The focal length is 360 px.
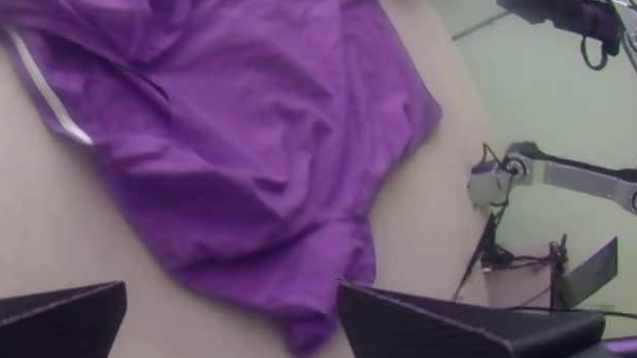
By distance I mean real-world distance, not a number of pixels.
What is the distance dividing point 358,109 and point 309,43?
0.098m

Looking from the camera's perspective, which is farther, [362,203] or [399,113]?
[399,113]

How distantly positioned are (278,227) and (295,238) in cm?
3.1

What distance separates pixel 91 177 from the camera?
226mm

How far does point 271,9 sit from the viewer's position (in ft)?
1.281

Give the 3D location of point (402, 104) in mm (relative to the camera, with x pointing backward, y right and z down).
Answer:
(-488, 121, -103)

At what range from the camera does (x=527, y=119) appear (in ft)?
4.826

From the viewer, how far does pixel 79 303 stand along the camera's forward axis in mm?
65

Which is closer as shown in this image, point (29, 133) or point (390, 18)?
point (29, 133)

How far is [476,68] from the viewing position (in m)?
1.512

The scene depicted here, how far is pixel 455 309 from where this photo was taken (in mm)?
69

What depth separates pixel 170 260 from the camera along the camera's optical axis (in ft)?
0.815

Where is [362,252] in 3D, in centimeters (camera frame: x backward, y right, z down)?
(-36.2, 4.6, 7.4)

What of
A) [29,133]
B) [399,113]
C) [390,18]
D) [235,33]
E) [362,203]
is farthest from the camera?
[390,18]

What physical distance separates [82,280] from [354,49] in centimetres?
43.7

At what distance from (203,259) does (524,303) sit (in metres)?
1.012

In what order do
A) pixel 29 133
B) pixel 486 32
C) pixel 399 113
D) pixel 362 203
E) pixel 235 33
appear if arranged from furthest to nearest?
pixel 486 32, pixel 399 113, pixel 362 203, pixel 235 33, pixel 29 133

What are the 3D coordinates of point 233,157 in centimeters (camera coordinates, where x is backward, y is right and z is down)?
(-29.1, -7.0, -1.8)

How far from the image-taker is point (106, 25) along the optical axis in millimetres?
230

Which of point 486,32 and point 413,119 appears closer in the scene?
point 413,119

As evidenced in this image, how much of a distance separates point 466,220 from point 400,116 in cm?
25.2

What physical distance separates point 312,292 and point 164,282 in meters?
0.124

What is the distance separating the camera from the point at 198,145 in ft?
0.908
